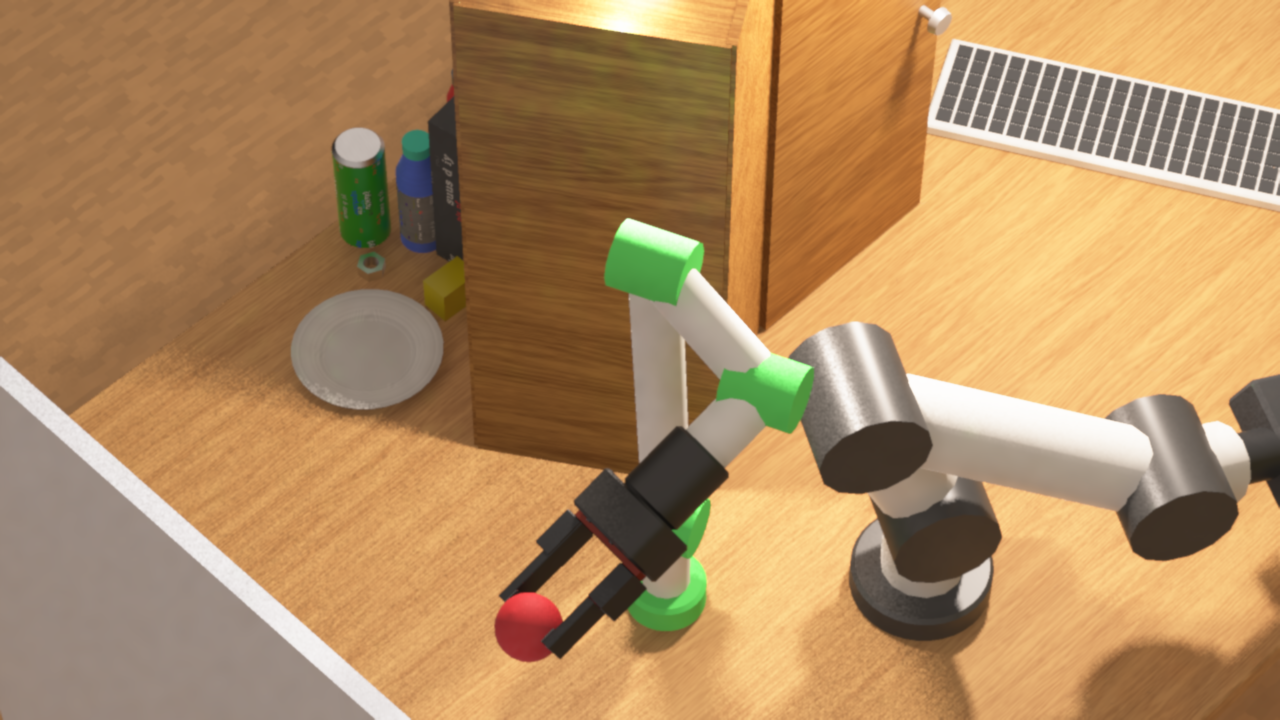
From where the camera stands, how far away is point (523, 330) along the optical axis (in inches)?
126.85

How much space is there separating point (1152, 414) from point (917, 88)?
479 millimetres

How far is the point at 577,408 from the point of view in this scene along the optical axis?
330.0 cm

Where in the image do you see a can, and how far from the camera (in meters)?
[361,187], 3.461 meters

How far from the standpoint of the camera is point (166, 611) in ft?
10.02

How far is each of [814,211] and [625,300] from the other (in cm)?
32.0

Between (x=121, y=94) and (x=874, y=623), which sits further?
(x=121, y=94)

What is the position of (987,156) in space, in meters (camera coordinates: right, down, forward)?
(0.363, -0.213, 3.621)

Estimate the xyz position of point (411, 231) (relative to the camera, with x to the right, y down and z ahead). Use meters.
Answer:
(-0.232, -0.130, 3.514)

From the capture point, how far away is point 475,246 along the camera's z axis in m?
3.14

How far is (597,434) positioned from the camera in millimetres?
3326

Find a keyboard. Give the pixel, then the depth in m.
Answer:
(1109, 123), 3.628 m

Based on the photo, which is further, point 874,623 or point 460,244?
point 460,244

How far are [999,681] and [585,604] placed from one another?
22.69 inches

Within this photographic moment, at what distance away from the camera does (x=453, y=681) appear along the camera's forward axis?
3.22m

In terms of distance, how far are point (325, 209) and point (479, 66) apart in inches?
74.11

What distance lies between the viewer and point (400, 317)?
3.47m

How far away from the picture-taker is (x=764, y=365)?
2818 millimetres

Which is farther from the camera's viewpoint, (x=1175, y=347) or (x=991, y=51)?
(x=991, y=51)
